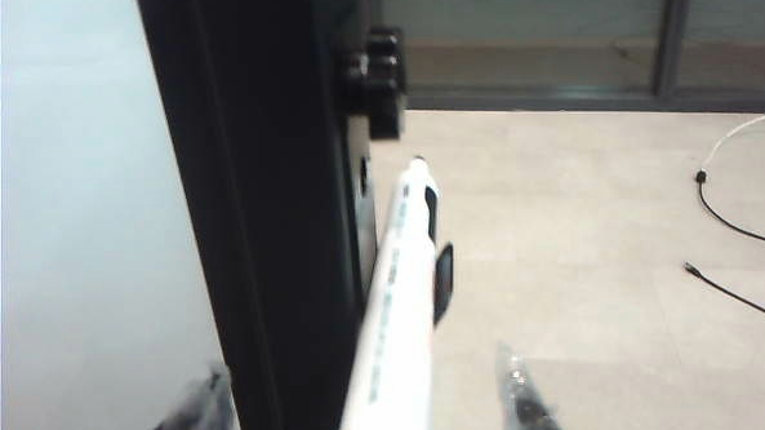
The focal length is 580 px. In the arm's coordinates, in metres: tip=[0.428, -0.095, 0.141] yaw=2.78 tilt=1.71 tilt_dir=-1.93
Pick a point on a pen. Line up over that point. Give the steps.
Pen: at (395, 324)
Going straight down, the gripper lands at: (366, 403)
Error right in the picture ≈ 0.004 m
Error up in the picture ≈ 0.019 m
Picture right, in the arm's axes = (cos(yaw), sin(yaw)) = (cos(2.78), sin(2.78)) = (-0.935, 0.354)
Picture up, in the arm's axes = (-sin(yaw), cos(yaw)) = (-0.354, -0.935)
Move = error right * picture right + error up * picture up = 0.004 * (-0.935, 0.354) + 0.019 * (-0.354, -0.935) = (-0.010, -0.016) m
Goal = tip + move = (0.428, -0.095) + (-0.010, -0.016) = (0.418, -0.111) m
Length of the move = sqrt((-0.010)^2 + (-0.016)^2) = 0.019 m
Lined up already (within 0.02 m)? 0.019 < 0.02, so yes
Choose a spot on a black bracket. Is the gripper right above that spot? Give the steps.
Black bracket: at (376, 80)
Going straight down, the gripper lands at: (366, 403)
Error right in the picture ≈ 0.002 m
Error up in the picture ≈ 0.029 m
Picture right, in the arm's axes = (cos(yaw), sin(yaw)) = (cos(2.78), sin(2.78)) = (-0.935, 0.354)
Picture up, in the arm's axes = (-sin(yaw), cos(yaw)) = (-0.354, -0.935)
Move = error right * picture right + error up * picture up = 0.002 * (-0.935, 0.354) + 0.029 * (-0.354, -0.935) = (-0.012, -0.026) m
Goal = tip + move = (0.428, -0.095) + (-0.012, -0.026) = (0.416, -0.121) m
Length of the move = sqrt((-0.012)^2 + (-0.026)^2) = 0.029 m
Lined up (within 0.02 m)? 0.029 >= 0.02, so no
